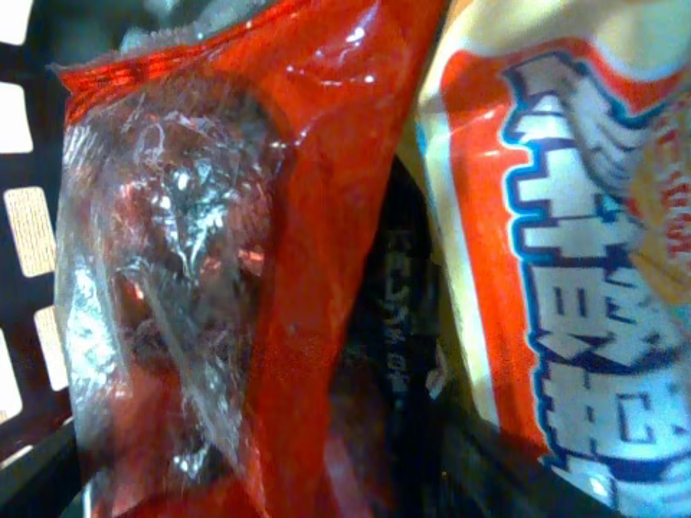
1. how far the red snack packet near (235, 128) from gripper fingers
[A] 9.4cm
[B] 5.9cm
B
